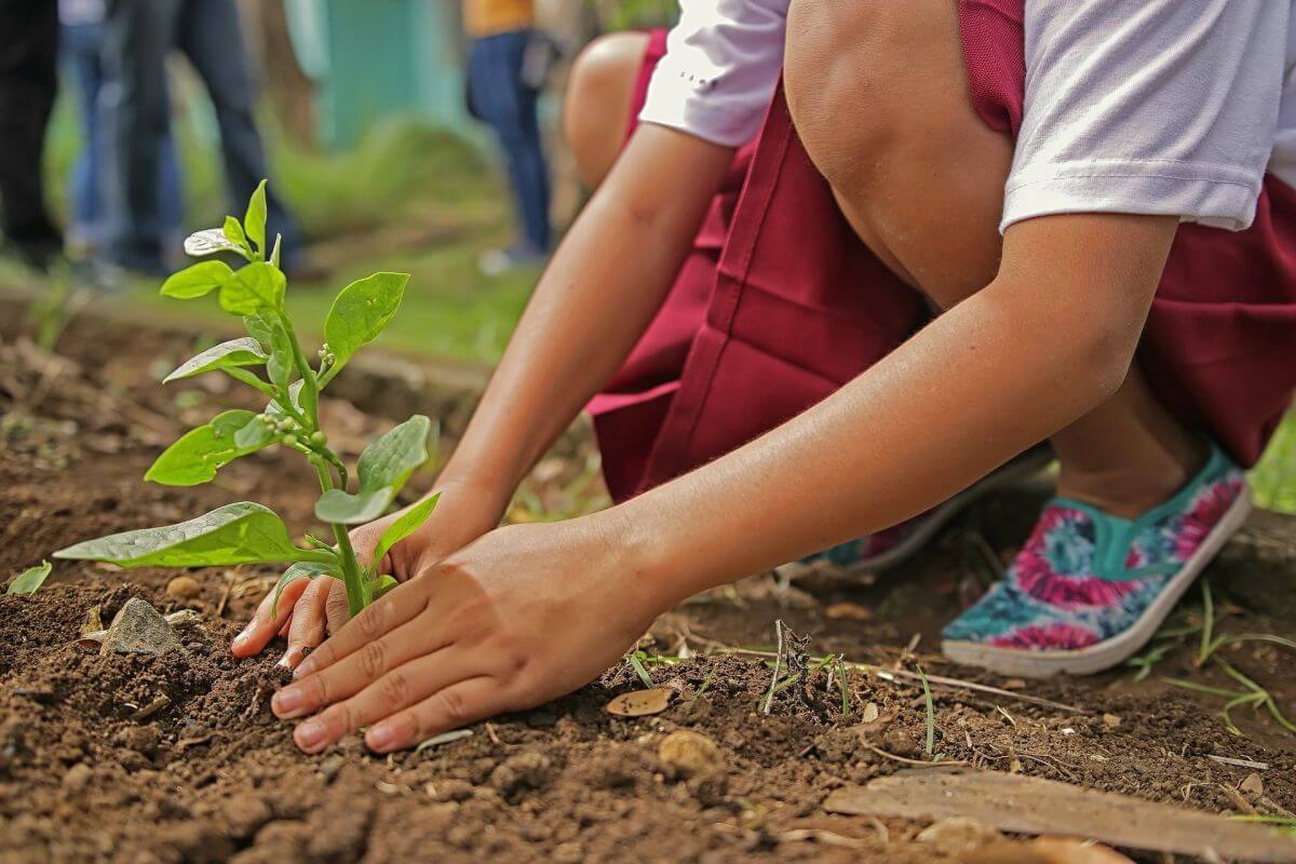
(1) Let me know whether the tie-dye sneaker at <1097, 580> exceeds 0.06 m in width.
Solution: Yep
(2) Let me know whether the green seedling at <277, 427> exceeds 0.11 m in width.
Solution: Yep
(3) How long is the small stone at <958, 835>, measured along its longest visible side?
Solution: 0.031 m
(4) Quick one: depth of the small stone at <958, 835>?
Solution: 0.695 m
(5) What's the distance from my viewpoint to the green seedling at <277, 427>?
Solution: 0.735 m
